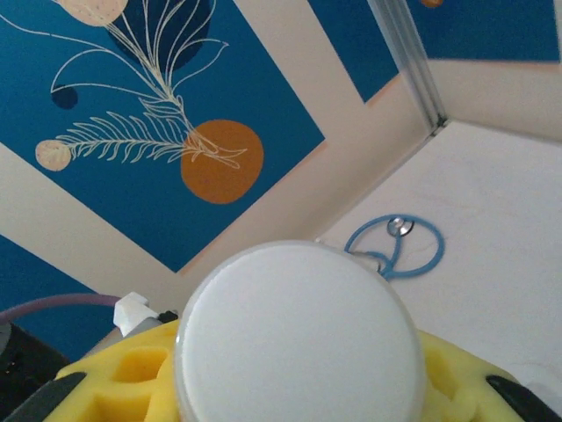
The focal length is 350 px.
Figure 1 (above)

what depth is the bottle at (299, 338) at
55 mm
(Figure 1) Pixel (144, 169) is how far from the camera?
599 mm
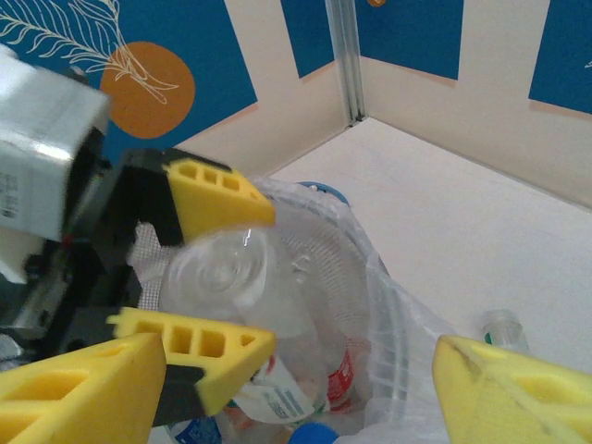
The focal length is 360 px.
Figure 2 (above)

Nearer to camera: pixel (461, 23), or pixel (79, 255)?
Pixel (79, 255)
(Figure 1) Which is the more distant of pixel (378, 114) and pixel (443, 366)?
Pixel (378, 114)
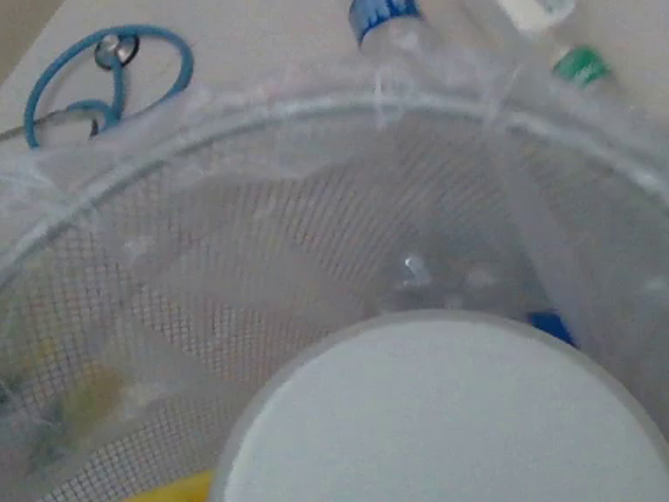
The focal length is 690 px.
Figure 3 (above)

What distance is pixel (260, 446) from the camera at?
62 mm
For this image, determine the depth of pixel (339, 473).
60 mm
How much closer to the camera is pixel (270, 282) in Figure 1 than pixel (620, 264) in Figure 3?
122 mm
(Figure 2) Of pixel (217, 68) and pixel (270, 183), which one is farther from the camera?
Pixel (217, 68)
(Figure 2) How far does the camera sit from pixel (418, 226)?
586 mm
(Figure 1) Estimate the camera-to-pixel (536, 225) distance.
475 mm
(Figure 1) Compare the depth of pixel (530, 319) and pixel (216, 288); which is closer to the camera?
Pixel (216, 288)
